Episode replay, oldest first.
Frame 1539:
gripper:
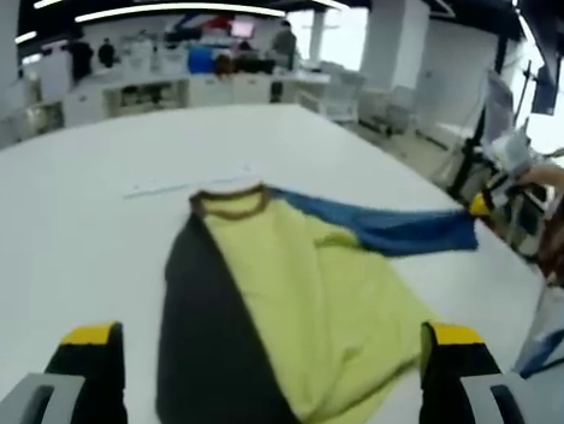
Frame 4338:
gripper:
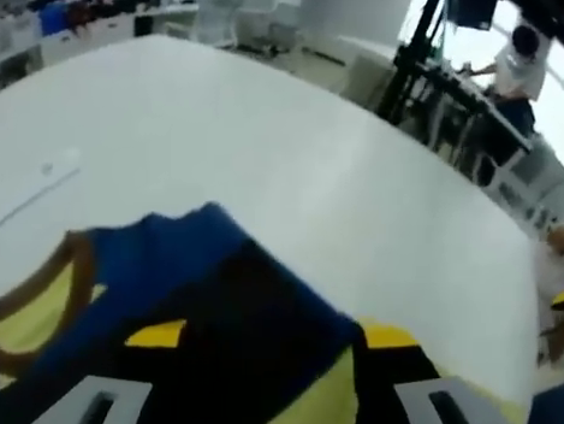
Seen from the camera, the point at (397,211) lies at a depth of 0.264 m.
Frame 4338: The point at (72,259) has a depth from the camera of 0.135 m.
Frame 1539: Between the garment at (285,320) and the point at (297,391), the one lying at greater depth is the garment at (285,320).
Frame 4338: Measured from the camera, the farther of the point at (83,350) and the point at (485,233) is the point at (485,233).
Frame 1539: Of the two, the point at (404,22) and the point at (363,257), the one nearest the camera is the point at (363,257).
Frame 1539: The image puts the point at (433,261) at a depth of 0.373 m.
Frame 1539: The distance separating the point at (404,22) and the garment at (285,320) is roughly 4.524 m.
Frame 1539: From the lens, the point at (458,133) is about 1.617 m away.
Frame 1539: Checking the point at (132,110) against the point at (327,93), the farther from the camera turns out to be the point at (132,110).
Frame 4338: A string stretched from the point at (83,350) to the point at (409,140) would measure 0.520 m.
